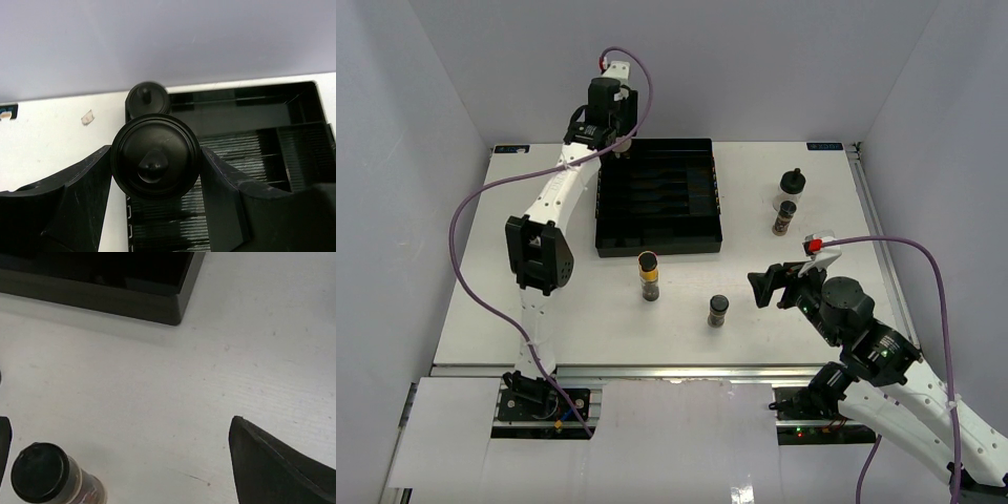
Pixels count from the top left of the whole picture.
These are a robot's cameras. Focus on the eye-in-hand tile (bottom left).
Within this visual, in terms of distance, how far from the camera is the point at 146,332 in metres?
0.424

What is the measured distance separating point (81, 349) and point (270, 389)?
192 mm

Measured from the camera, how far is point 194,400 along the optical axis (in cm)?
38.5

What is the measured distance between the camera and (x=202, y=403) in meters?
0.383

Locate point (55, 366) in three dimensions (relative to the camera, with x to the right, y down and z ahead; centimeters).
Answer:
(-11.7, -1.1, 41.9)

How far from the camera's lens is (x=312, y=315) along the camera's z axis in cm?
40.9

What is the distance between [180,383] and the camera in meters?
0.394

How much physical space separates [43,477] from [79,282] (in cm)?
20.8

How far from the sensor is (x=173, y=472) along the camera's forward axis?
35.9cm

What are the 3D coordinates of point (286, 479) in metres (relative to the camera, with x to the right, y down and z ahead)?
(0.028, 0.024, 0.099)

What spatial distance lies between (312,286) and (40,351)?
287 mm

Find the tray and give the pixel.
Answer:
(63, 272)

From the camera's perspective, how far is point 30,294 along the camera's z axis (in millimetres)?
452

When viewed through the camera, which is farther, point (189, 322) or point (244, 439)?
point (189, 322)

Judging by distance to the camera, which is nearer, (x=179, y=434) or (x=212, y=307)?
(x=179, y=434)

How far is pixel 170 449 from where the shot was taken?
36.8 cm

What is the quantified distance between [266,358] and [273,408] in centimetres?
5.0

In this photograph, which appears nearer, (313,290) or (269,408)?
(269,408)
